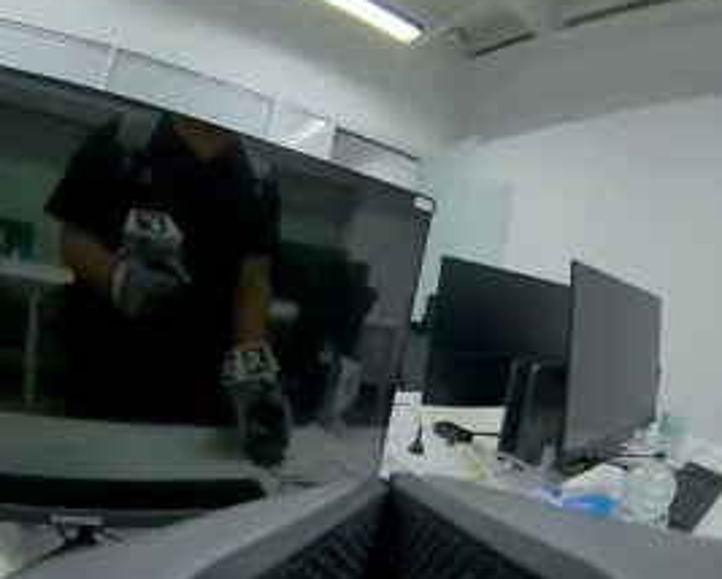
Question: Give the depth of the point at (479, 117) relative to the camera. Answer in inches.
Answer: The depth is 133.3 inches.

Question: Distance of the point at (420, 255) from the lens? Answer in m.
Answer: Depth: 0.444 metres.

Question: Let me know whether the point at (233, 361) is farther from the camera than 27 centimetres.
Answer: yes

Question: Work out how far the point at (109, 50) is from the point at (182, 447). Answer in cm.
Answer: The distance is about 288.3 centimetres.

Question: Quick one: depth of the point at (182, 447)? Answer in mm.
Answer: Looks like 331 millimetres.

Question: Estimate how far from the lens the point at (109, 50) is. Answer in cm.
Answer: 216.0 centimetres.

